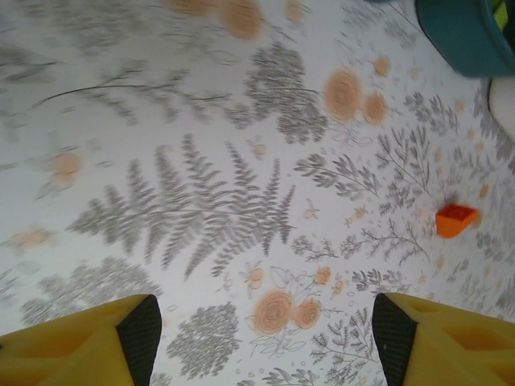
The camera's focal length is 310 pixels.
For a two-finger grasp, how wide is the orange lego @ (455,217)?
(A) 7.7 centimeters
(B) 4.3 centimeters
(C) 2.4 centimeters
B
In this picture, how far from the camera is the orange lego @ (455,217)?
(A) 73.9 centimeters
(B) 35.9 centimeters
B
